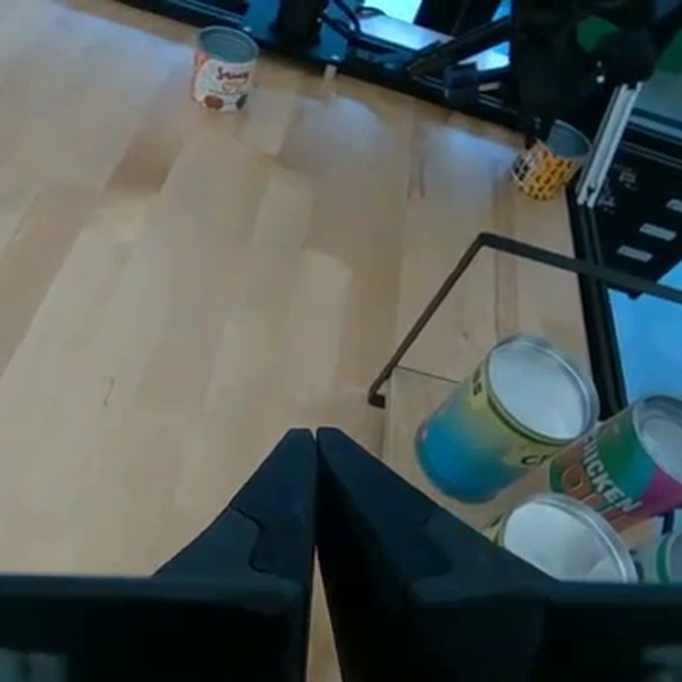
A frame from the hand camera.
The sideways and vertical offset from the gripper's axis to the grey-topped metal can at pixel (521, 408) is 13.7cm right and 9.0cm down.
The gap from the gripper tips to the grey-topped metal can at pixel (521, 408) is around 26.4cm.
